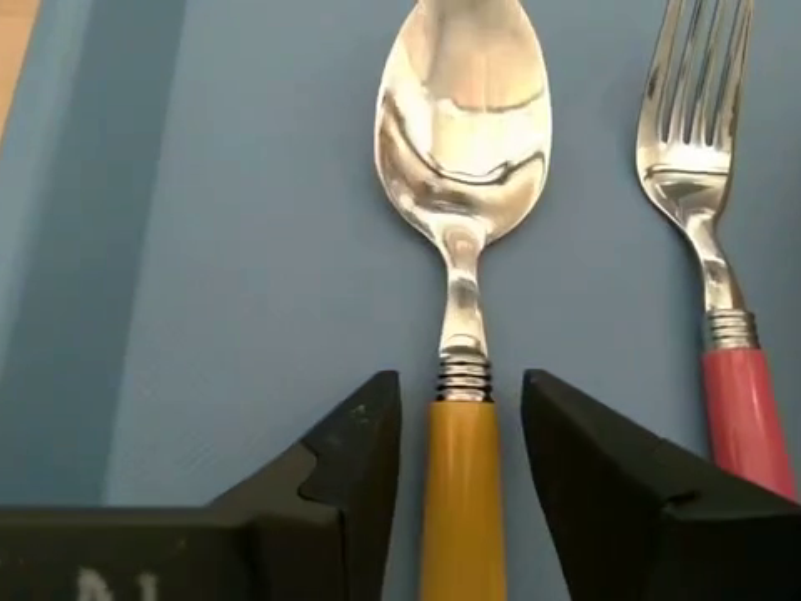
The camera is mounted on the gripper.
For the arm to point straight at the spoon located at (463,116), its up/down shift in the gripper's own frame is 0.054 meters up.
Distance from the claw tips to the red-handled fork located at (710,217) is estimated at 0.082 meters.
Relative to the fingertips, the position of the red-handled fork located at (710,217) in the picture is higher.
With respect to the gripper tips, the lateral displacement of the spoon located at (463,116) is 0.003 meters right.
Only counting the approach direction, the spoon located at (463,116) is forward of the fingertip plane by 0.038 meters.
